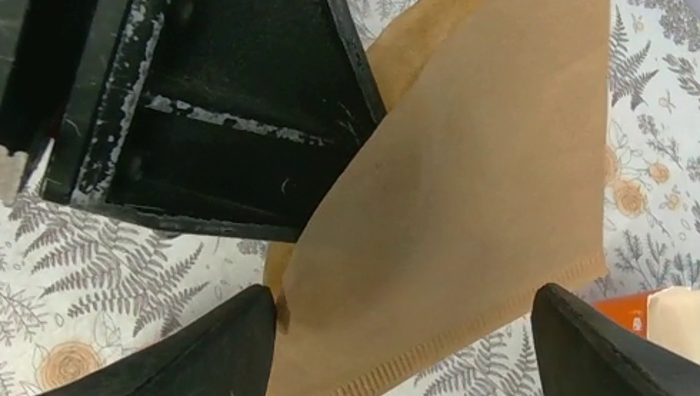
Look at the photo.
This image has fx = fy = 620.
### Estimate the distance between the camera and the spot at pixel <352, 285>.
It's roughly 148 mm from the lens.

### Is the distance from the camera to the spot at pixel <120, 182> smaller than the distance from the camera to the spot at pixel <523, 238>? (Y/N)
Y.

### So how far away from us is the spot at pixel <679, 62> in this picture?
Close to 535 mm.

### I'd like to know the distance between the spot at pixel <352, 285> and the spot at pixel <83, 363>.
347 mm or so.

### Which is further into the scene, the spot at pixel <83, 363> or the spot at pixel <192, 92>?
The spot at pixel <83, 363>, by depth.

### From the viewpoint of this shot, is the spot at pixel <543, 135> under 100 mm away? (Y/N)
N.

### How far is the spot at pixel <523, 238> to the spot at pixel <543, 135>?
It's about 29 mm.

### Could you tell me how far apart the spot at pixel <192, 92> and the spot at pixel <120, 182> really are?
My estimate is 21 mm.

